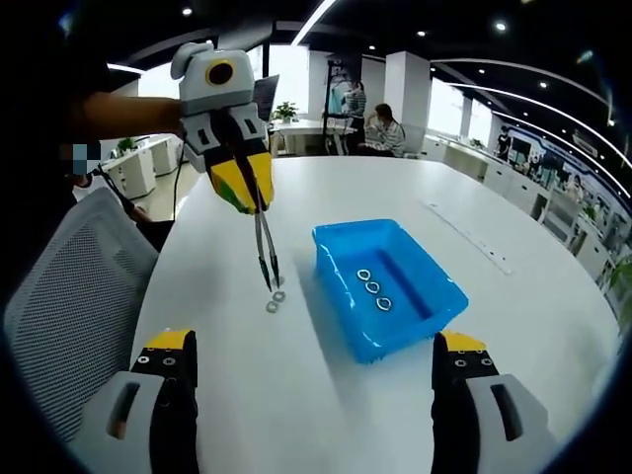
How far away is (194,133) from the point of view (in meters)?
0.146

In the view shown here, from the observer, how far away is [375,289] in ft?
0.801

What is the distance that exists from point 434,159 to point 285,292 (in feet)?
11.130

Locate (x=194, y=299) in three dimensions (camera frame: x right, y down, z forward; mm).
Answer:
(-151, 71, 217)

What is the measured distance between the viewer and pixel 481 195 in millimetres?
614

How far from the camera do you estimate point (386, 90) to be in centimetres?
334.2

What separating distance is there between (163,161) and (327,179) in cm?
399.3

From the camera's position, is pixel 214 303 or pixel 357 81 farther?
pixel 357 81

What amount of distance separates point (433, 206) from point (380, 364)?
42.6 cm

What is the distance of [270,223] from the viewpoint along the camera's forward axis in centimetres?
36.5

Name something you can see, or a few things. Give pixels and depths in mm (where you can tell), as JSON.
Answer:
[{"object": "table washers", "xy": [275, 301], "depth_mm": 229}, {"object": "container", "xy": [341, 238], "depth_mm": 276}, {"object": "grey mesh chair", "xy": [69, 297]}, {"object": "tweezers", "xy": [262, 249]}]

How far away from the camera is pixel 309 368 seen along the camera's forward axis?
0.166 meters

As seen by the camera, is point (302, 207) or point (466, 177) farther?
point (466, 177)

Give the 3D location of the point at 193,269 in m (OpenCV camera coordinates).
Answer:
(-0.178, 0.040, 0.261)

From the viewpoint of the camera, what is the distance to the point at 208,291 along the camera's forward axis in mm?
231

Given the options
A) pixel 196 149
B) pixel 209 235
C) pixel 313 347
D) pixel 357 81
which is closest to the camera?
pixel 196 149

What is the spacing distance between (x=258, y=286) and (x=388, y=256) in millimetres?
185

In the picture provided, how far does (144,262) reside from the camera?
25.1 cm
